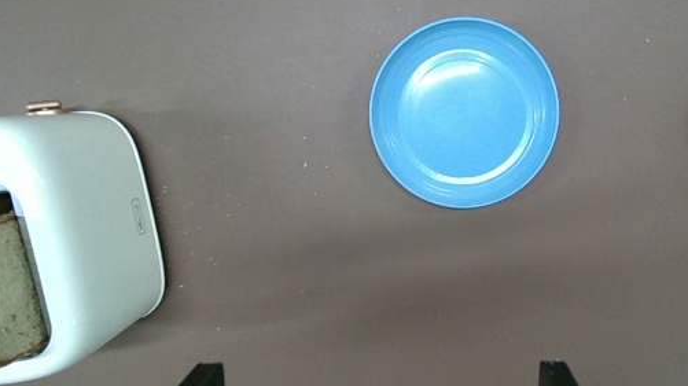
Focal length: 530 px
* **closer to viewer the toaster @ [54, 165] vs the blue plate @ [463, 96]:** The toaster.
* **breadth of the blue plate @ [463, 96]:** 19.7 cm.
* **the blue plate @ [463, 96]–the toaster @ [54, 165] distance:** 38.1 cm.
